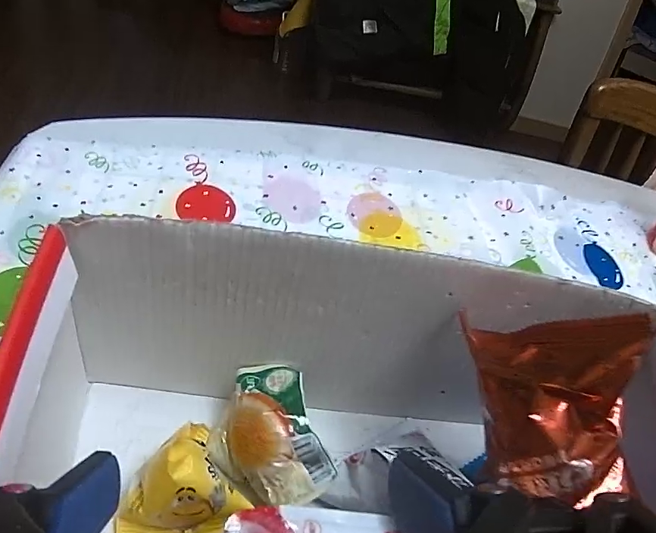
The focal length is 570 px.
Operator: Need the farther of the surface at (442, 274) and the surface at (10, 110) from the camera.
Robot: The surface at (10, 110).
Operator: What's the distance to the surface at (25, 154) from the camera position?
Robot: 376 mm.
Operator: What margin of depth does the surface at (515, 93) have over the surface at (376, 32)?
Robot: 294 mm.
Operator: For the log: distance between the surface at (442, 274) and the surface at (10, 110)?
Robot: 1871 mm.
